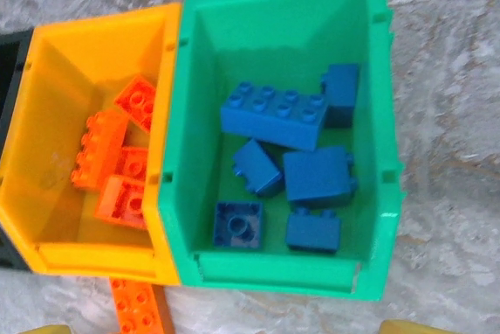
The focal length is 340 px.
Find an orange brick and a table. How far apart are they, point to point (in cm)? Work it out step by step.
Orange brick: pixel (144, 319), depth ≈ 23.4 cm
Table: pixel (465, 263), depth ≈ 20.8 cm
Difference across the image ≈ 20.8 cm
Depth difference = 23.4 - 20.8 = 2.6 cm
Total distance = √(difference across the image² + depth difference²) = √(20.8² + 2.6²) = 21.0 cm
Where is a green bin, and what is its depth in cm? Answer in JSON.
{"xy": [204, 131], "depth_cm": 22.5}
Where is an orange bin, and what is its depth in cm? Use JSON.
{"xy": [46, 201], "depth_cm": 24.9}
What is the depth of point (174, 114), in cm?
19.7
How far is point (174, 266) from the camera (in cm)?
21.4
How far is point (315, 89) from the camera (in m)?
0.258
